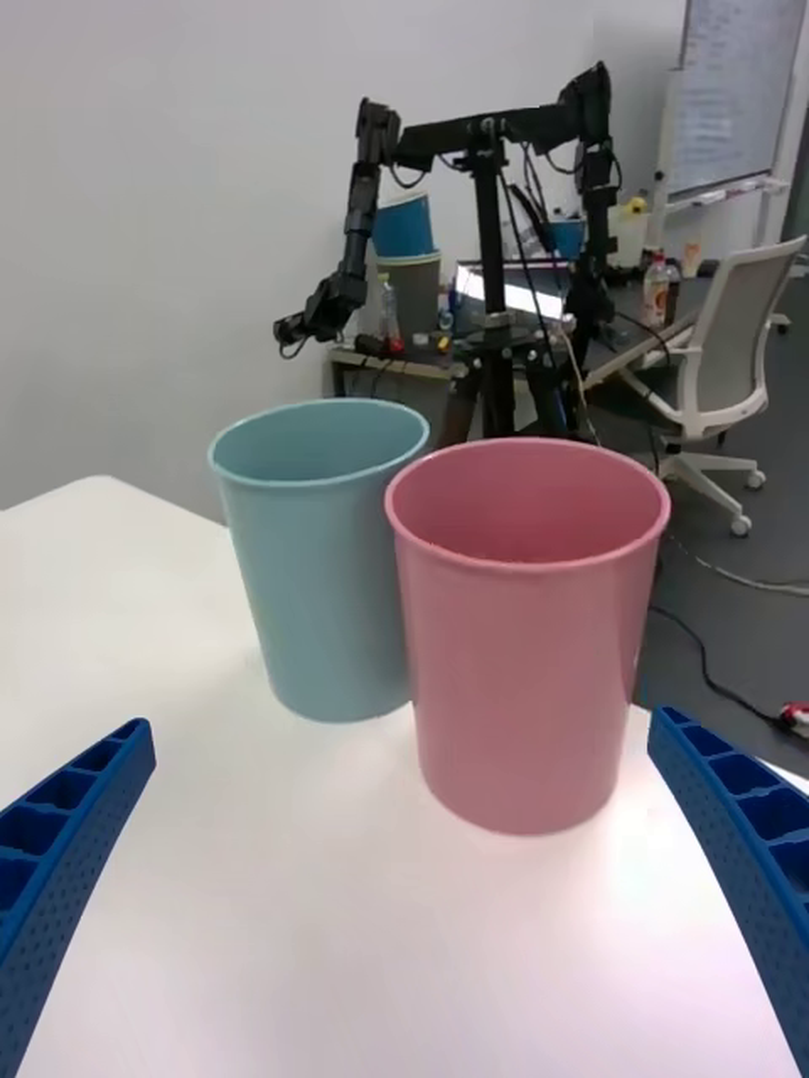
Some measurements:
<question>Which horizontal direction in the frame leads the pink bin @ (526, 600) to the light blue bin @ (312, 541)?
Options: left | right</question>
<answer>left</answer>
<question>Is the pink bin @ (526, 600) less broad than 6 cm?
Options: Yes | No</question>
<answer>No</answer>
